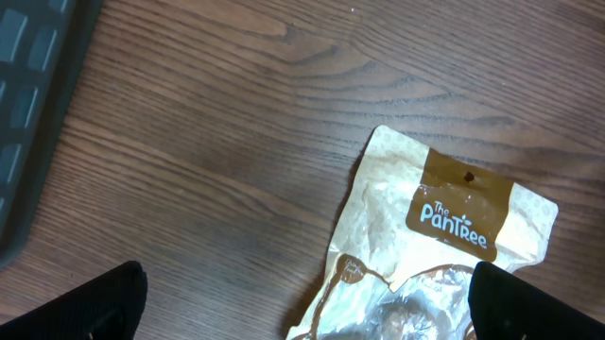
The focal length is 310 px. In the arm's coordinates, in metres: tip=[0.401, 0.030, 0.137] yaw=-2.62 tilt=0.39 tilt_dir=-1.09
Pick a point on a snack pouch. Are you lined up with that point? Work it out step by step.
Snack pouch: pixel (438, 216)
Spot straight below the gripper: (299, 202)
Error right in the image ≈ 0.098 m
Error up in the image ≈ -0.006 m
Image right, in the arm's axes = (cos(yaw), sin(yaw)) = (cos(-2.62), sin(-2.62)) = (-0.867, -0.498)
Image up, in the arm's axes = (-sin(yaw), cos(yaw)) = (0.498, -0.867)
Move = error right × image right + error up × image up = 0.098 × (-0.867, -0.498) + (-0.006) × (0.498, -0.867) = (-0.088, -0.044) m
New position = tip + move = (0.401, 0.030) + (-0.088, -0.044) = (0.313, -0.014) m
Length of the move = √((-0.088)² + (-0.044)²) = 0.098 m
Lined up (within 0.02 m)? 0.098 ≥ 0.02, so no
